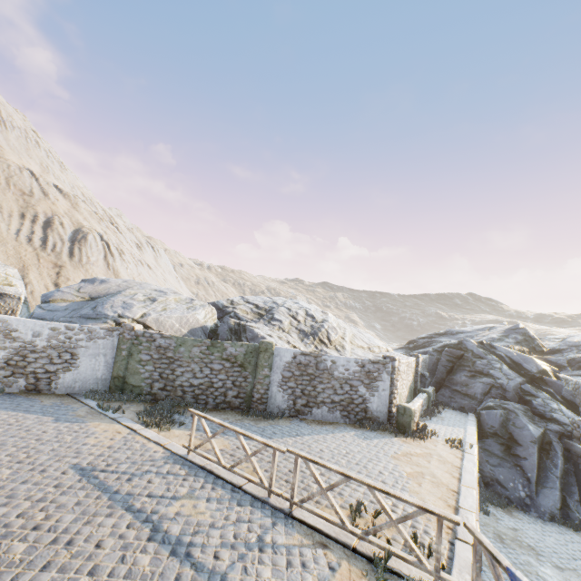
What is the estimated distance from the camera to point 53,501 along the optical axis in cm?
584

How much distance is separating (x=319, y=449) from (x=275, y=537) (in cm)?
454

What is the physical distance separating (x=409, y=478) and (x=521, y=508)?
10.5m

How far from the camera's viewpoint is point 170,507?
609 cm

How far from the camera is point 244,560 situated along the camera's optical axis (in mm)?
4988

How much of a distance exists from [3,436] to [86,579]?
21.0ft

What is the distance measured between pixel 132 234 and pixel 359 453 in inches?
3027

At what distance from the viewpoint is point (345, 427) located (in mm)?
12625

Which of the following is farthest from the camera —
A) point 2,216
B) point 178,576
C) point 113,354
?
point 2,216

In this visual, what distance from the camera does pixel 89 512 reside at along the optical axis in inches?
223

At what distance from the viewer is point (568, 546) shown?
38.1 feet

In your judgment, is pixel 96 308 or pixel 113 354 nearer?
pixel 113 354

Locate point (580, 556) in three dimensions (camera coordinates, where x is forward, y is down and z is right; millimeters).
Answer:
(11156, 10198, 11139)

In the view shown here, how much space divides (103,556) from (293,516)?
3.49 m

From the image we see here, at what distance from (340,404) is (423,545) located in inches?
298

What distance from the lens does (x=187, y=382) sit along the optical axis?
13000 millimetres

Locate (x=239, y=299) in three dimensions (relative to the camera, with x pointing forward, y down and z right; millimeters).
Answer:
(24938, 740, -4403)

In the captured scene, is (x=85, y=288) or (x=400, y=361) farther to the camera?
(x=85, y=288)

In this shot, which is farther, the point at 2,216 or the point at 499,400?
the point at 2,216

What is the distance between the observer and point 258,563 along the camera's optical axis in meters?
4.97

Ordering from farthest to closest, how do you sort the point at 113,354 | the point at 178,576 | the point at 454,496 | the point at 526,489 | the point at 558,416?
the point at 558,416 → the point at 526,489 → the point at 113,354 → the point at 454,496 → the point at 178,576

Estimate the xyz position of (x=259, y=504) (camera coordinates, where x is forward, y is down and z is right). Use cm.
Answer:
(657, 484, -71)

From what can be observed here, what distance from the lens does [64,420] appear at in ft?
31.9
